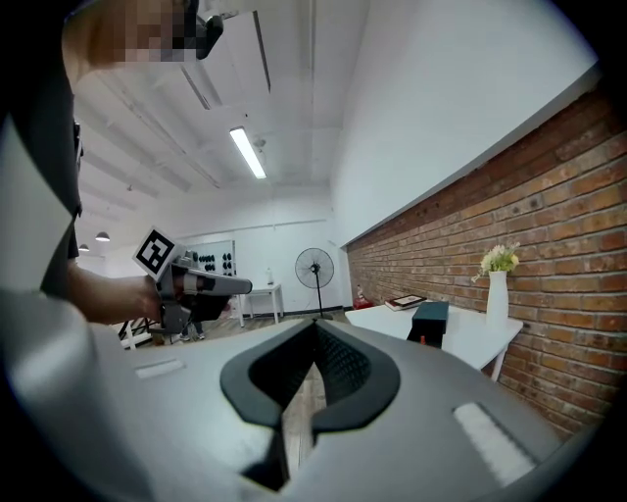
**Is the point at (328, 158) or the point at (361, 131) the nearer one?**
The point at (361, 131).

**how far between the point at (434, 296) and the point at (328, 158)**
Around 2.84 m.

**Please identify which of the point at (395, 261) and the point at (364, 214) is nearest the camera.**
The point at (395, 261).

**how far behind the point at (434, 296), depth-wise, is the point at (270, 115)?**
Around 0.87 m.

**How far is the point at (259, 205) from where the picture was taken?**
Around 3.43 m.

